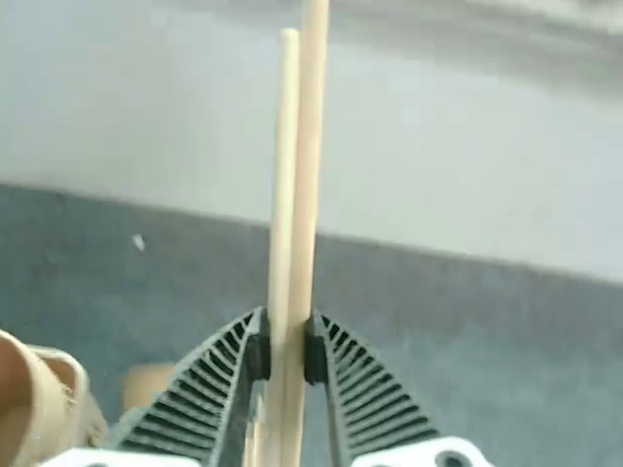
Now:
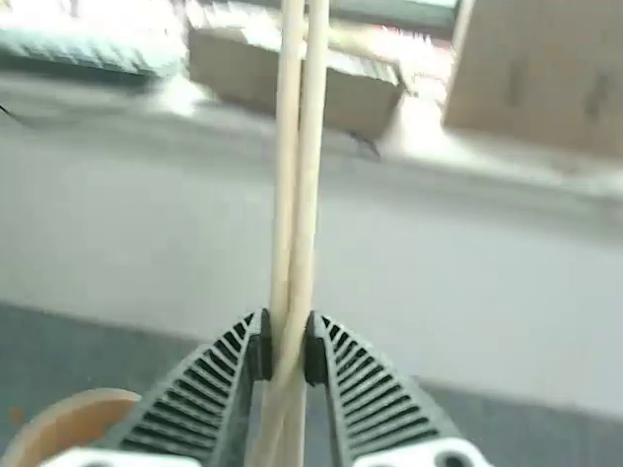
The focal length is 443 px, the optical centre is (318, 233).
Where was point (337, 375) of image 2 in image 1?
on the gripper
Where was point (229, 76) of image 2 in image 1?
out of view
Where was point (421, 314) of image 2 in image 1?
[381, 177]
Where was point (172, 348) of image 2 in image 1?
[104, 214]
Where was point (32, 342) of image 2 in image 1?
out of view
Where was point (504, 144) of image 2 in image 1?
out of view
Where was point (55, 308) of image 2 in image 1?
out of view
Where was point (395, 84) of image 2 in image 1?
out of view
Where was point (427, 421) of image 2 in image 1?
on the gripper
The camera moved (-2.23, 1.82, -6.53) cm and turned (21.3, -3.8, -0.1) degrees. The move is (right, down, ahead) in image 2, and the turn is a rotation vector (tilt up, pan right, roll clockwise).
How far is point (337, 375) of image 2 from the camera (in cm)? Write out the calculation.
Same point in image 1: it moves with the camera, so can't triangulate
Depth by eye ≈ 10.1 cm
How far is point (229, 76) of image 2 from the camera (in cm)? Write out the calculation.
Same point in image 1: out of view, so can't triangulate
Depth by eye ≈ 40.8 cm
